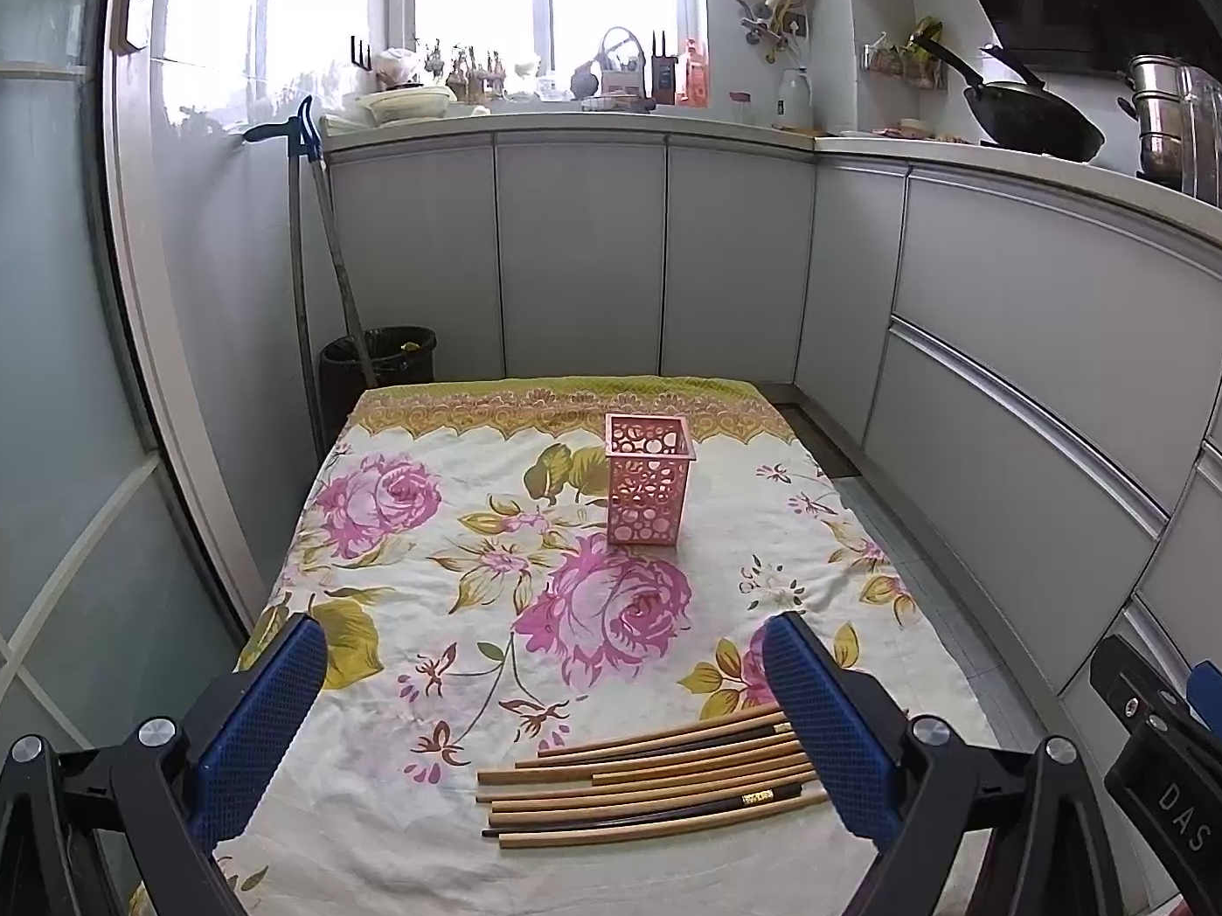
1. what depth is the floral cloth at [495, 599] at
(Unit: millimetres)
443mm
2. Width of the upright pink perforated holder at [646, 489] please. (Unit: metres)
0.068m
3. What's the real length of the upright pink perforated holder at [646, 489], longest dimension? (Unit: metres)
0.123m
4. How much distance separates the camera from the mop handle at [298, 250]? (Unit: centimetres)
76.8cm
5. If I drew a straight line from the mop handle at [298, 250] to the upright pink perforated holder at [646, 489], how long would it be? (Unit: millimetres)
693mm
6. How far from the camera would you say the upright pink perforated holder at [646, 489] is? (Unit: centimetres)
46.8cm
